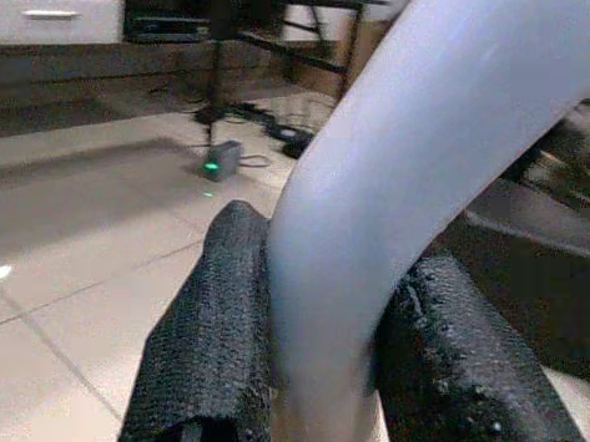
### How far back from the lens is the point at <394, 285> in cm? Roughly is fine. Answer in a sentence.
The distance between the camera and the point at <394, 285> comes out to 7 centimetres.

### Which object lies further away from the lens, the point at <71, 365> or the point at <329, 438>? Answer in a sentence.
Between the point at <71, 365> and the point at <329, 438>, the greater distance from the camera belongs to the point at <71, 365>.

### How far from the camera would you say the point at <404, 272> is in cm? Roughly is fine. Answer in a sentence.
Seen from the camera, the point at <404, 272> lies at a depth of 7 centimetres.

